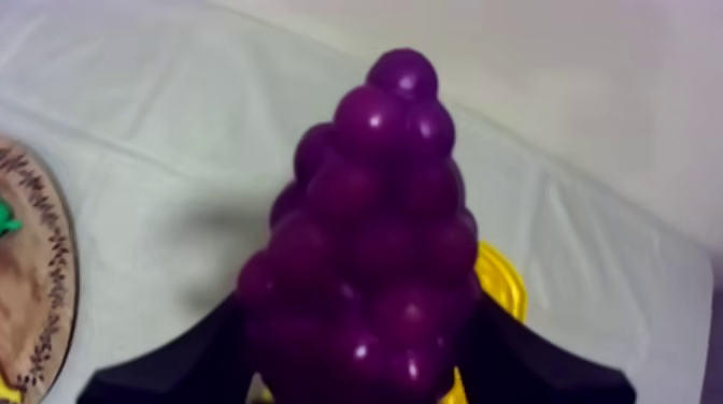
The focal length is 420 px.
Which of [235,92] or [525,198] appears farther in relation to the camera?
[525,198]

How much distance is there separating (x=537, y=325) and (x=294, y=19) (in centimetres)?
43.3

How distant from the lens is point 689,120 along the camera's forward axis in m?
0.367

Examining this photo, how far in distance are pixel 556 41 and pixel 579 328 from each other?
329mm

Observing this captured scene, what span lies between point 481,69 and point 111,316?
0.440 metres

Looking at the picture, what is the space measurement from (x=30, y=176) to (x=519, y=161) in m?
0.534

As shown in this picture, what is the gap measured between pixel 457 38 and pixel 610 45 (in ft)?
0.507

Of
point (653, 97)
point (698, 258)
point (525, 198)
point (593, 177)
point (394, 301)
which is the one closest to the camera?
point (394, 301)

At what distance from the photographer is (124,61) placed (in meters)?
0.371

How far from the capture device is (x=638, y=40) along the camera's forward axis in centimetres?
31.2

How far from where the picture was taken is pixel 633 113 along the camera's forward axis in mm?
393

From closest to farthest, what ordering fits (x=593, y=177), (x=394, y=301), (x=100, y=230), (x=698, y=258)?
(x=394, y=301) < (x=100, y=230) < (x=593, y=177) < (x=698, y=258)

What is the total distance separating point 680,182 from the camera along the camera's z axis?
458 millimetres

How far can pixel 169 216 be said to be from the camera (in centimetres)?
35.3

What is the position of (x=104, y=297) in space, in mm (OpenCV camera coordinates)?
(-243, 85, 317)

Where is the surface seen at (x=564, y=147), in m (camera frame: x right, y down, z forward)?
(0.239, -0.070, 0.480)

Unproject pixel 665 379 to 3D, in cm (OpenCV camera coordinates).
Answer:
(43.6, 26.3, 47.1)

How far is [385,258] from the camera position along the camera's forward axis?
93 mm

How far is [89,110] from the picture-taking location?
35.0 centimetres

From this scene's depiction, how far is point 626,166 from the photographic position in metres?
0.473

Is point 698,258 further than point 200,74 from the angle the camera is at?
Yes

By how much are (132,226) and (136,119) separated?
10.8 centimetres

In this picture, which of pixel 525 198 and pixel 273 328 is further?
pixel 525 198
